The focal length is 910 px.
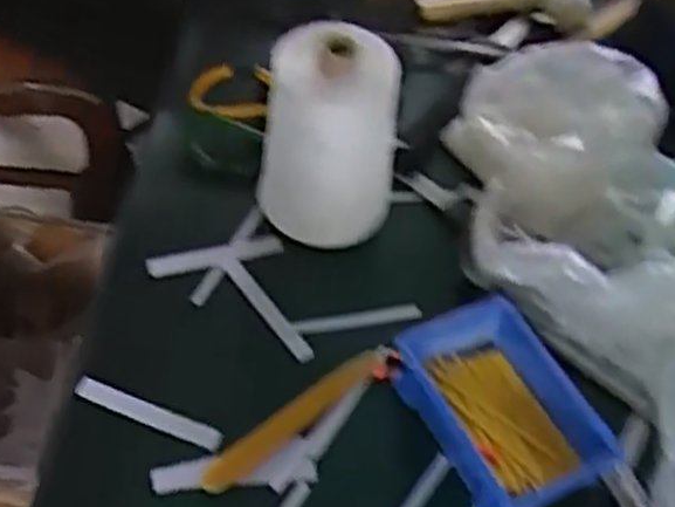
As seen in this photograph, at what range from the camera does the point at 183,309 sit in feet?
2.31

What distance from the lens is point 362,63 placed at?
632 millimetres

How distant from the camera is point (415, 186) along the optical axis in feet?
2.63

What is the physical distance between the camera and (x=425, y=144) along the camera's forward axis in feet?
2.69

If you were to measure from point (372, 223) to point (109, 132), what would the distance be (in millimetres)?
633

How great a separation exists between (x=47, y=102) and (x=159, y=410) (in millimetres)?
669

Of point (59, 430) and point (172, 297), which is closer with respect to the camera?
point (59, 430)

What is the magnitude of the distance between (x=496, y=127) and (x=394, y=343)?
0.22m

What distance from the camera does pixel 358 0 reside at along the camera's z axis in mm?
903

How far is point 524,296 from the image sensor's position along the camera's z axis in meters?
0.69

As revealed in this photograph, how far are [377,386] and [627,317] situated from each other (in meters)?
0.18

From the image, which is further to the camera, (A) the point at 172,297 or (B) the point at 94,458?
(A) the point at 172,297

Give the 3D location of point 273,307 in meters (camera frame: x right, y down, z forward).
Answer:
(-0.051, 0.042, 0.717)

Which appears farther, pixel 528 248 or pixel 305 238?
pixel 305 238

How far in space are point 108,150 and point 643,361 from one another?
0.87 meters

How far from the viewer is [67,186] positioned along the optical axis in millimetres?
1379

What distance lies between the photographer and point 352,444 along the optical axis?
657mm

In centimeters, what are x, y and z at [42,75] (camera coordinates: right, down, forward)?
(-39.1, -23.6, 119.0)

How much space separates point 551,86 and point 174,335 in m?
0.39

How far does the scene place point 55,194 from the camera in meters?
1.40

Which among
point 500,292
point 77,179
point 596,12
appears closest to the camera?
point 500,292

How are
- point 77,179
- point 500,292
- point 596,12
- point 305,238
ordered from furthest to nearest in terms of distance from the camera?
point 77,179
point 596,12
point 305,238
point 500,292

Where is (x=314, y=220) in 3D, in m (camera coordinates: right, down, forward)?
(-0.019, -0.027, 0.747)
